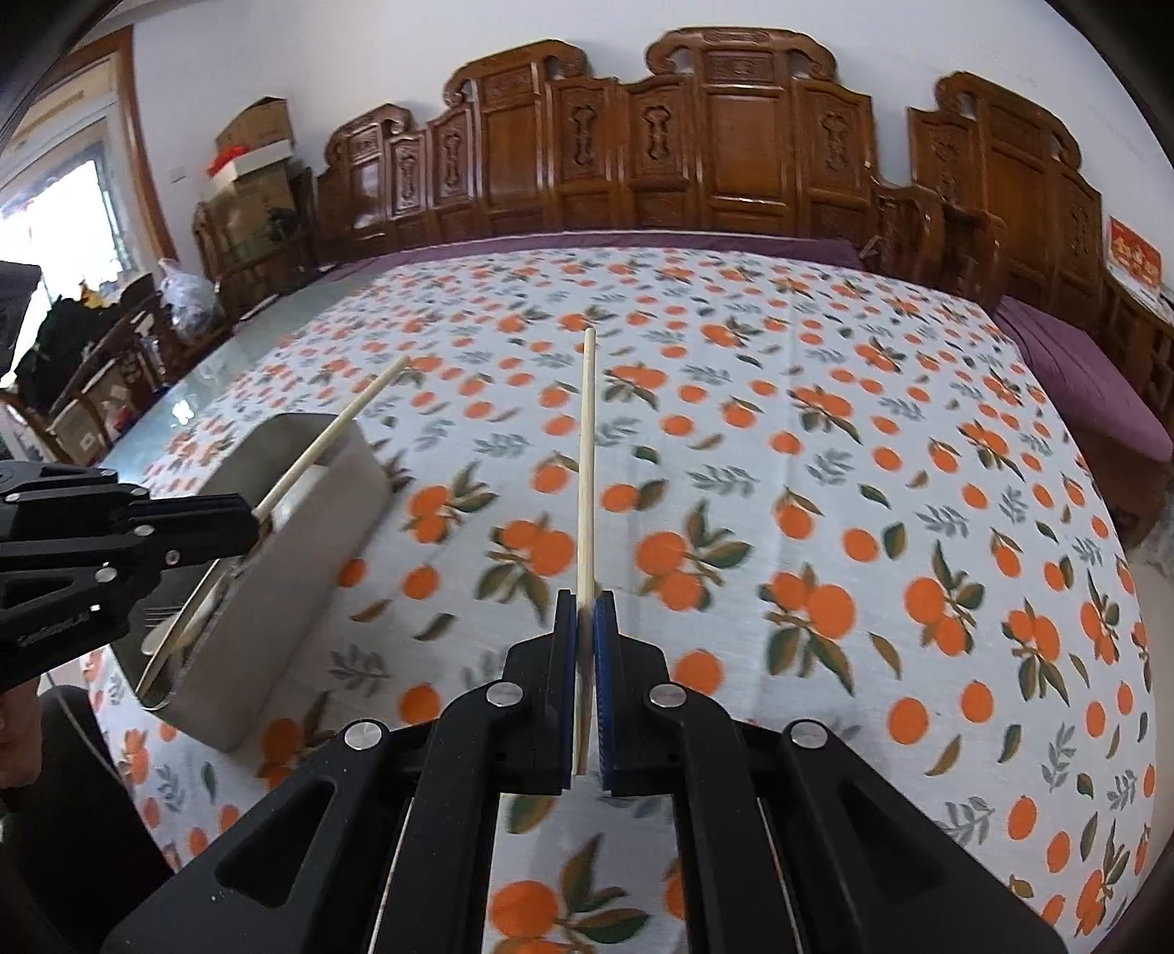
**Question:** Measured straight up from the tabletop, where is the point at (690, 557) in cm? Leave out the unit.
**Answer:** 0.0

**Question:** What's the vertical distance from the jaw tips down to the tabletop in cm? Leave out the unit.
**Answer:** 5.9

